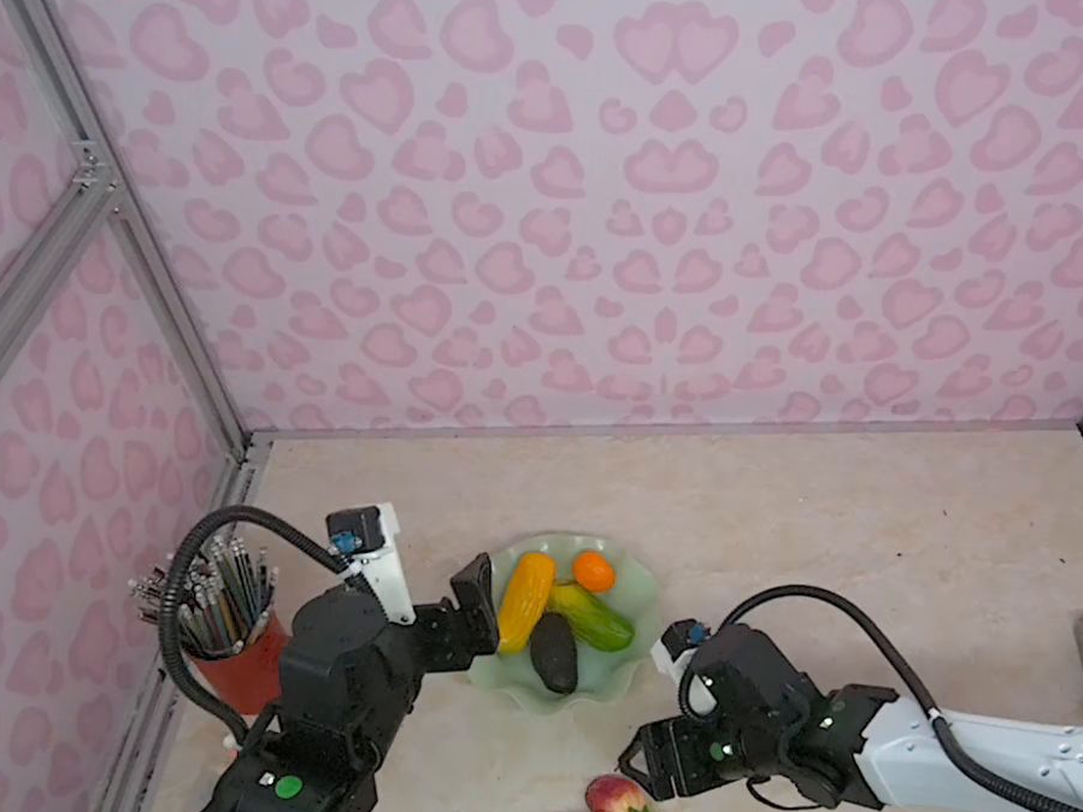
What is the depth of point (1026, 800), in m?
0.532
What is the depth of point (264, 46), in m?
0.883
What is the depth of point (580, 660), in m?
0.991
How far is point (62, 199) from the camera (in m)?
0.901
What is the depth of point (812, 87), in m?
0.923
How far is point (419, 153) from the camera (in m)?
0.968
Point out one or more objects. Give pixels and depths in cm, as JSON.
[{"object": "small orange fake tangerine", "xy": [594, 571], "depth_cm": 100.9}, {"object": "aluminium diagonal frame bar", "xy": [78, 207], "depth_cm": 89.3}]
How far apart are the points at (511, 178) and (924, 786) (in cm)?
74.9
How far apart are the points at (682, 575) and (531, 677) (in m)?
0.226
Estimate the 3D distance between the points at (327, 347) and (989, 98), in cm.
82.2
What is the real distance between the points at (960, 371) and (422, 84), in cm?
75.9
